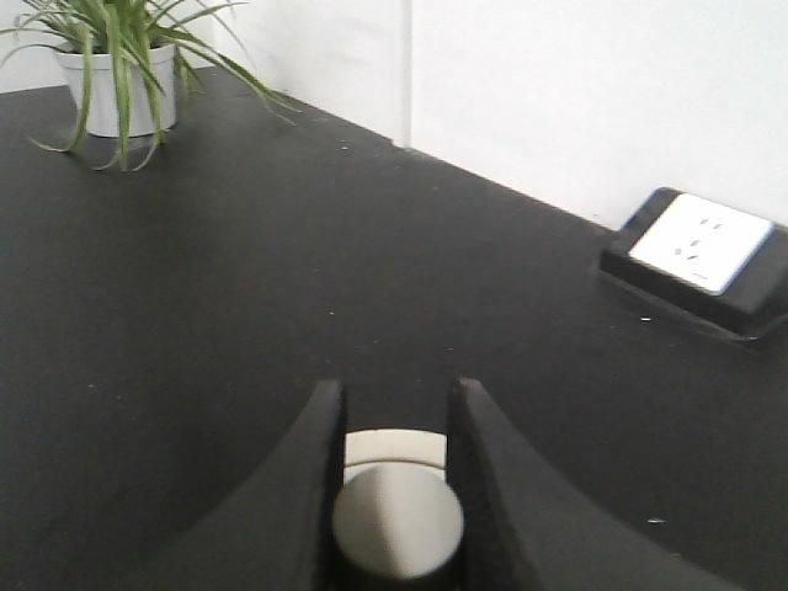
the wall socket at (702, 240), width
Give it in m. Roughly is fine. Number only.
0.09

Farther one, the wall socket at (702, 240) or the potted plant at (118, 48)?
potted plant

